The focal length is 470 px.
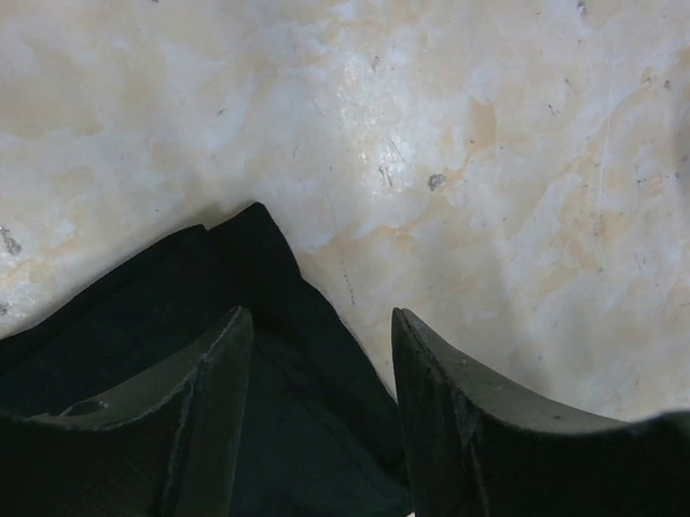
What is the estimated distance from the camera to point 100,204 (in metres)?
0.15

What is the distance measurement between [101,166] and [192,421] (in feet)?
0.34

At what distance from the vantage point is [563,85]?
0.621 ft

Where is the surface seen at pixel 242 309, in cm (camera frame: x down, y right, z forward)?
(1.6, -3.2, 14.4)

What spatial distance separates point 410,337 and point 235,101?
0.319 ft

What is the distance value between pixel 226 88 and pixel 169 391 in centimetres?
10.9

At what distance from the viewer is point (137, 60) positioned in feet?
0.47

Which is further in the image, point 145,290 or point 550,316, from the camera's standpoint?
point 550,316

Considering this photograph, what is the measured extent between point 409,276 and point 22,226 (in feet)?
0.47

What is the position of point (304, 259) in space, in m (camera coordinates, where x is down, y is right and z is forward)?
(0.000, -0.016, 0.182)

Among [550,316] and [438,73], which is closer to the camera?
[438,73]

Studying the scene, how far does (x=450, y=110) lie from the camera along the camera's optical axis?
17.9cm

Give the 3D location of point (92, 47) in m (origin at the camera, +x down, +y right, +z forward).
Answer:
(-0.065, -0.078, 0.138)

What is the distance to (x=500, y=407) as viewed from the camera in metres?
0.08

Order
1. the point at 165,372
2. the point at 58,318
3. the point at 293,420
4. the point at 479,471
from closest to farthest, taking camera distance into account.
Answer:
the point at 479,471 < the point at 165,372 < the point at 58,318 < the point at 293,420

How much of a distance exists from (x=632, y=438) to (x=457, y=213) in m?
0.16

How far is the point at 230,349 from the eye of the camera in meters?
0.12

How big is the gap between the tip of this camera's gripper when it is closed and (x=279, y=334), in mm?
38

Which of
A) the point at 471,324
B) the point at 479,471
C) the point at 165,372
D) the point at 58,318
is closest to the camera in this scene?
the point at 479,471

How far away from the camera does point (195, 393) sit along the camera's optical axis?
0.09 m

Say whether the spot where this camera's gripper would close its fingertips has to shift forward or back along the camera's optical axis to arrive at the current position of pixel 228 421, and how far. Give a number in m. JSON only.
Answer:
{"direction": "back", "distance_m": 0.036}

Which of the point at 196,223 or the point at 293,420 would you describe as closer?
the point at 196,223

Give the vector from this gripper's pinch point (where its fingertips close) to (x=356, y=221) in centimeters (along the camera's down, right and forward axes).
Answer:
(-3.4, 1.2, 3.4)

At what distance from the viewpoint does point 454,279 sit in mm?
205

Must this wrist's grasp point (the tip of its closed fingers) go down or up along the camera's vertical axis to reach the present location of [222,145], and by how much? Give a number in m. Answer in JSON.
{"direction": "up", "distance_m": 0.058}

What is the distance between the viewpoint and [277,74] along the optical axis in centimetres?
15.7

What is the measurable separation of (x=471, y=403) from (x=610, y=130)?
17.3cm
